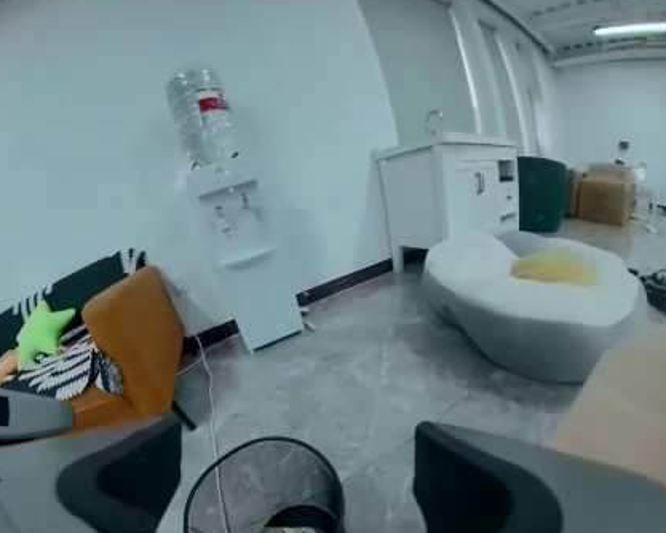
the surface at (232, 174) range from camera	35 inches
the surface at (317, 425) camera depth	24 inches
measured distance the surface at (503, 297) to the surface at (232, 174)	40 inches
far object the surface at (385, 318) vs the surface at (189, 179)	The surface at (385, 318)
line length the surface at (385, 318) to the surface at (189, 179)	41 inches
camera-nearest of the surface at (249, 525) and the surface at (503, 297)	The surface at (249, 525)
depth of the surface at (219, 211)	35 inches
